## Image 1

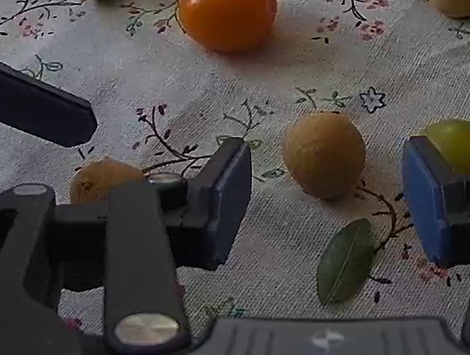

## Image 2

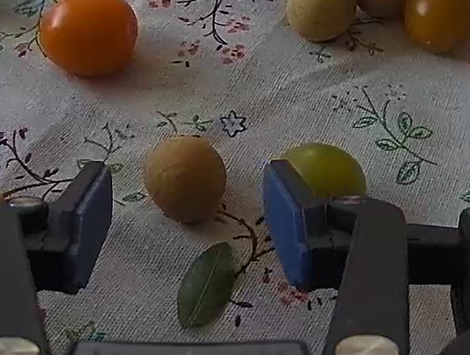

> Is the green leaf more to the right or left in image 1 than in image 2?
right
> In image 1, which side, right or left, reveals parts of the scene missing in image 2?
left
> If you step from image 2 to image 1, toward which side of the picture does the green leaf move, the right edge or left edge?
right edge
